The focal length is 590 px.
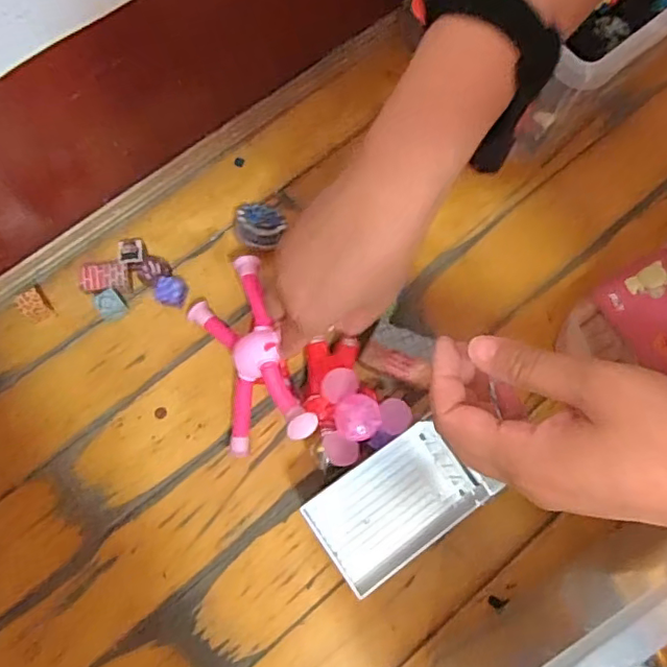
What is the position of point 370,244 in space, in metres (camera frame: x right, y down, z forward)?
(0.020, -0.048, 0.319)

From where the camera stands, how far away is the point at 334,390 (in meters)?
0.450

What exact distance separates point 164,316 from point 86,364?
7.7 cm

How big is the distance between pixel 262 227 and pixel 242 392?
144 millimetres

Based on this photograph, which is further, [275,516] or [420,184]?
[275,516]

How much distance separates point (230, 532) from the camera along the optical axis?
0.478m

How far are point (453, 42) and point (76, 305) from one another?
1.305 ft

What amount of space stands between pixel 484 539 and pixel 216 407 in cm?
24.9

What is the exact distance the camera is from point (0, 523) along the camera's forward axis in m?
0.486

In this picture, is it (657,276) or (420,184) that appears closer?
(420,184)

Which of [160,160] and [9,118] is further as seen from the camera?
[160,160]

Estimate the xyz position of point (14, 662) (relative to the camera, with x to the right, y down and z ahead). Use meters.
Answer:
(-0.245, 0.253, 0.458)

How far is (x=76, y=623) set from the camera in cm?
46.4

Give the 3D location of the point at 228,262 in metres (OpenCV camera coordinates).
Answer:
(-0.098, -0.066, 0.555)

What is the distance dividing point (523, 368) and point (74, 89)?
0.371 metres

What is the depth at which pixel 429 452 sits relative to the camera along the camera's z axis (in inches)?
17.76

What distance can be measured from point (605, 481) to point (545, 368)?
49mm

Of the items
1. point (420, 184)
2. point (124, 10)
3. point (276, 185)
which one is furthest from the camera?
point (276, 185)

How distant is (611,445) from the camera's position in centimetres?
21.4

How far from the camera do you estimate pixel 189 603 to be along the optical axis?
46.6 centimetres

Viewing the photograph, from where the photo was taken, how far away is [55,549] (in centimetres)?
47.7

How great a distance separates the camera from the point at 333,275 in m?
0.329

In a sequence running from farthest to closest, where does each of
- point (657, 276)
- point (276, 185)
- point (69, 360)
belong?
1. point (276, 185)
2. point (69, 360)
3. point (657, 276)
